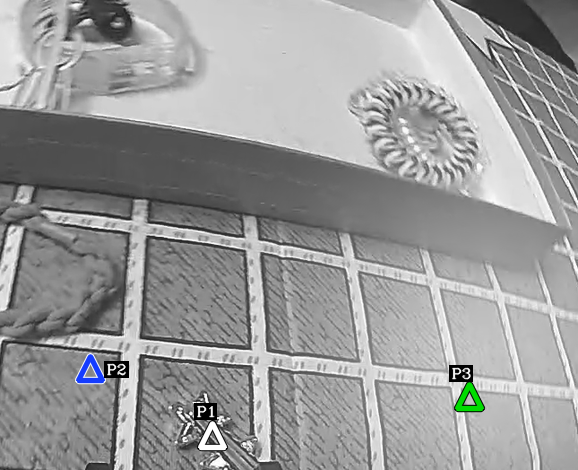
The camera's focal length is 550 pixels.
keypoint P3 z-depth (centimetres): 19.3
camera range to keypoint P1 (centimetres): 14.3
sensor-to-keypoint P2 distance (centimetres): 14.1
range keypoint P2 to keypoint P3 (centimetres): 13.5
